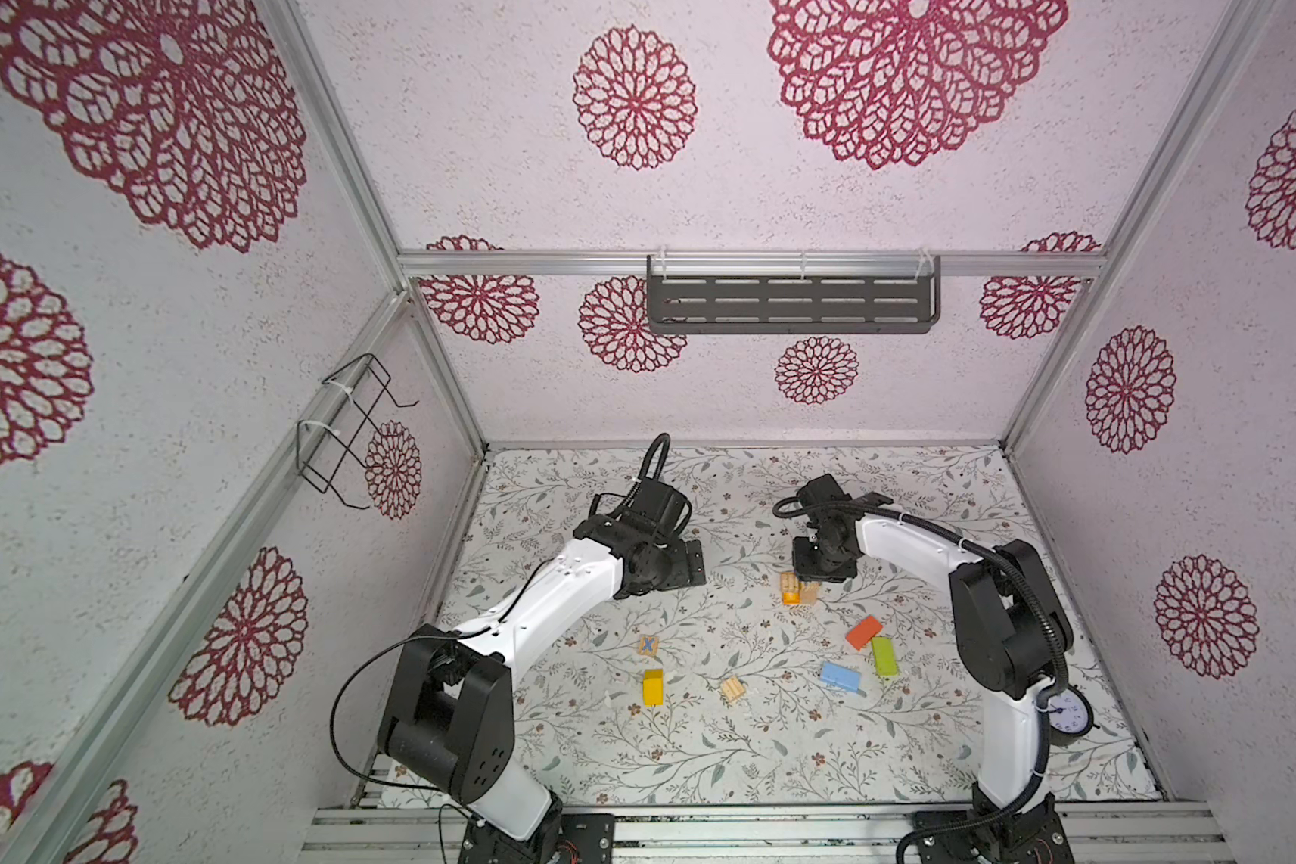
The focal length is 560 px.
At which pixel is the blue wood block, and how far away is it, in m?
(832, 674), 0.902 m
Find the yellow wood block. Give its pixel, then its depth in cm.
(653, 682), 88.4 cm
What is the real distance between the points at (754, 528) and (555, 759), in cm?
52.6
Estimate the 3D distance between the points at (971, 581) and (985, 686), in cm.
11.6
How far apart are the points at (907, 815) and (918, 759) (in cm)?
7.9
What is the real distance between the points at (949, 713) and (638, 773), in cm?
48.3
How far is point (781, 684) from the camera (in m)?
0.901
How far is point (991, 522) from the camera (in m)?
1.107
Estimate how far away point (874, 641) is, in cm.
94.7
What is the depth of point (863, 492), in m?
1.163
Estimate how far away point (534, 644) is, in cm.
50.5
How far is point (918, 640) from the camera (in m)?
0.952
